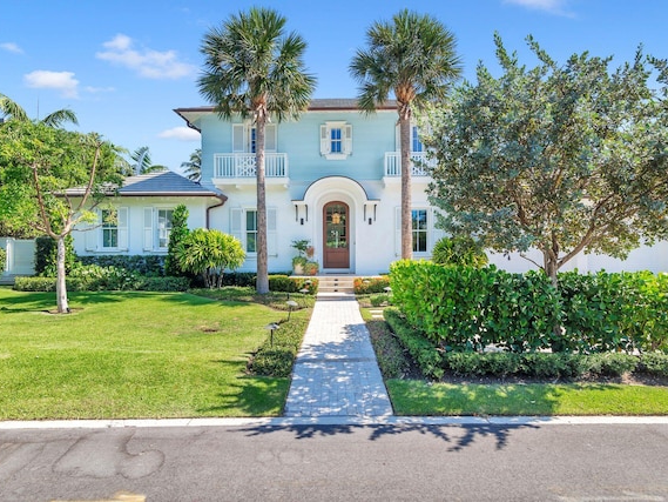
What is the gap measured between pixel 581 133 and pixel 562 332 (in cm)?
374

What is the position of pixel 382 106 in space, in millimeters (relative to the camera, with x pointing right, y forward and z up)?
(2047, 17335, 6125)

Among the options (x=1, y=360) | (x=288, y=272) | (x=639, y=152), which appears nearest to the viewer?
(x=639, y=152)

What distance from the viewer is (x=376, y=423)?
532 cm

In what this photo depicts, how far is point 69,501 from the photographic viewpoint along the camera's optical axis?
367cm

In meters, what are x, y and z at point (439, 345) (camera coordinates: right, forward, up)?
(2.03, 7.81, -1.80)

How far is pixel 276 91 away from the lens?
14.3 meters

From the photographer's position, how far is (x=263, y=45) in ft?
44.6

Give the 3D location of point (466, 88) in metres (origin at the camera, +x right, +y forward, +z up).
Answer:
(2.25, 6.92, 2.75)

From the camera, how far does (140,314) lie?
1168 centimetres

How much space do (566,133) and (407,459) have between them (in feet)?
17.8

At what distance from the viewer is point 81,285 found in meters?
15.9

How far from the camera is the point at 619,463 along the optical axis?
4277 mm

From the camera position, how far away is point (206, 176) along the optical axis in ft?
62.5

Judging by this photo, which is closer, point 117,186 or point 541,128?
point 541,128

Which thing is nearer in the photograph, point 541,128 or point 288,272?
point 541,128

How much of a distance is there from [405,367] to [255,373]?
262 centimetres

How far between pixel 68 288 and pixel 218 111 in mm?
8915

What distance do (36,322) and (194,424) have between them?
25.8 feet

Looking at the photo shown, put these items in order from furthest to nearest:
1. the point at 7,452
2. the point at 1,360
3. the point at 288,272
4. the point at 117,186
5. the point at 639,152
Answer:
the point at 288,272 → the point at 117,186 → the point at 1,360 → the point at 639,152 → the point at 7,452

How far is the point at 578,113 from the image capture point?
6.23 m

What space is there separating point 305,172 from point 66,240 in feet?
33.8
